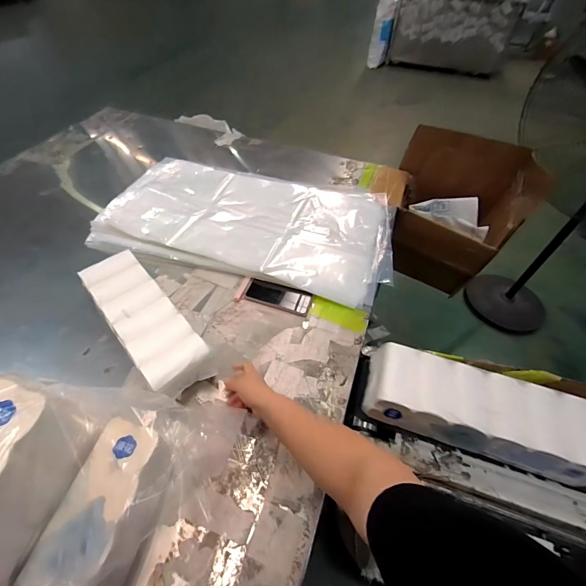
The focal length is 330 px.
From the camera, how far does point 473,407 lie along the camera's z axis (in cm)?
60.7

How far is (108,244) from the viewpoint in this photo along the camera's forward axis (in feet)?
2.970

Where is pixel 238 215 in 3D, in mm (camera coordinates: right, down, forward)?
(-173, -243, 1038)

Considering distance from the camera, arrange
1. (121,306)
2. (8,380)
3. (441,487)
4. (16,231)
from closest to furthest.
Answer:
(8,380) → (441,487) → (121,306) → (16,231)

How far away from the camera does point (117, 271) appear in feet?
2.500

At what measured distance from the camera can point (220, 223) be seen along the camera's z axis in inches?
39.44

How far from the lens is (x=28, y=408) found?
0.393m

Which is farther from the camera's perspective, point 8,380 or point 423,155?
point 423,155

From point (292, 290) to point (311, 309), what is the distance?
0.069 metres

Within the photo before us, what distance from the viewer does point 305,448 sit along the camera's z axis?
1.599 feet

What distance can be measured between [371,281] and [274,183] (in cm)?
49.3

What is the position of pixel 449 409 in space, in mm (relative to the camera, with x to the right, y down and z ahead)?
(271, 204, 600)

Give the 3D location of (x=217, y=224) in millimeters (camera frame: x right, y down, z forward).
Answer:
(-229, -206, 998)

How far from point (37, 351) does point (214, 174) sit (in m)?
0.756

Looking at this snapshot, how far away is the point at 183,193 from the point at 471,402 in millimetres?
967

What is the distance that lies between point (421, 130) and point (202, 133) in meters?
0.880

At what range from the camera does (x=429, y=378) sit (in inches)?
24.97

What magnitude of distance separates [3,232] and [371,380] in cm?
109.0

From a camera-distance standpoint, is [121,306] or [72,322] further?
[72,322]

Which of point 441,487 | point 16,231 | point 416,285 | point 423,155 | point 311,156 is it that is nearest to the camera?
point 441,487

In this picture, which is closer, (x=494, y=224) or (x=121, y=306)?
(x=121, y=306)

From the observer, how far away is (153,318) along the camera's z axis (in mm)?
692

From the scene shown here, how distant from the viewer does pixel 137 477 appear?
1.517 ft
